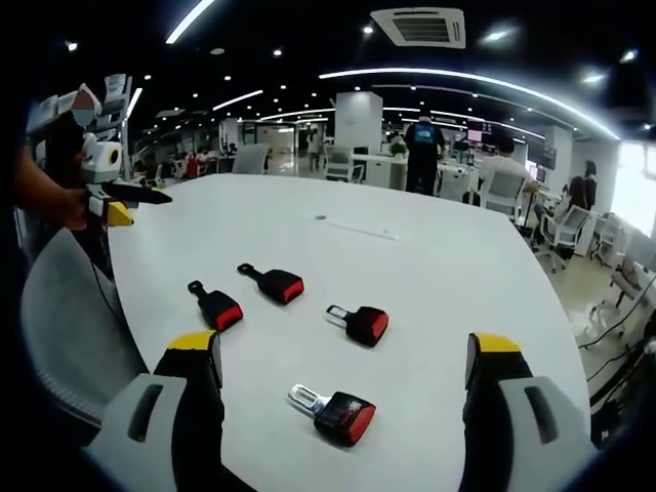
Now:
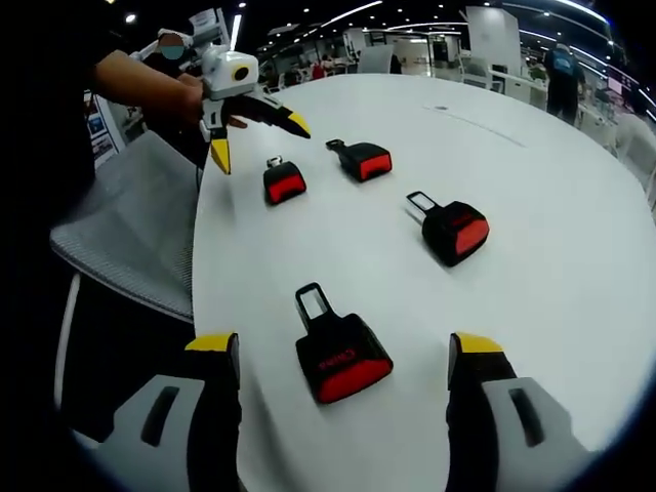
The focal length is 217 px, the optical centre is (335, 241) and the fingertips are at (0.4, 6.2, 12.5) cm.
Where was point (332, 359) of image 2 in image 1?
[349, 410]
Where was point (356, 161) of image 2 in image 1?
[276, 287]
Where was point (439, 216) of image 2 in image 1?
[355, 319]
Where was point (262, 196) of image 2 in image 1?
[204, 323]
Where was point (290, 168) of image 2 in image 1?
[225, 299]
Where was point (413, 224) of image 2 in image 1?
[337, 329]
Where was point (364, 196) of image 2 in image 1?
[291, 315]
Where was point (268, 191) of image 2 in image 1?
[213, 322]
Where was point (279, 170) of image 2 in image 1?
[214, 301]
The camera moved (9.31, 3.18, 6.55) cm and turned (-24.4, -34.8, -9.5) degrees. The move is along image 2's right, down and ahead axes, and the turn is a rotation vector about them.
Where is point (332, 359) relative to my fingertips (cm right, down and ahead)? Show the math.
In image 1: (349, 410)
Lens distortion: too large to triangulate
Depth by eye ≈ 11.5 cm
Right of the camera ≈ -0.1 cm
Down from the camera ≈ 7.0 cm
Offset = (right, down, depth) − fingertips = (-0.1, 7.0, 11.5) − (0.4, 6.2, 12.5) = (-0.5, 0.8, -1.0) cm
Between the fingers? yes
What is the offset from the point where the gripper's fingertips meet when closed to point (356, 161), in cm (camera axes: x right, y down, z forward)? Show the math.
In image 1: (276, 287)
Lens distortion: small
Corrected for the turn = (276, 287) rotated by (24.4, 34.8, 9.5) degrees = (415, 191)
Shift in x = 415 − 356 = 59 px
Pixels from centre = 415 − 335 = 80 px
Depth = (focal length × move right − pixels from centre × move ahead) ÷ shift = (217 × 9.31 − 80 × 6.55) ÷ 59 = (2020.27 − 524) ÷ 59 = 1496.27 ÷ 59 = 25.4 cm
Right of the camera ≈ 2.6 cm
Down from the camera ≈ -9.9 cm
Offset = (right, down, depth) − fingertips = (2.6, -9.9, 25.4) − (0.4, 6.2, 12.5) = (2.2, -16.1, 12.9) cm
Between the fingers? no
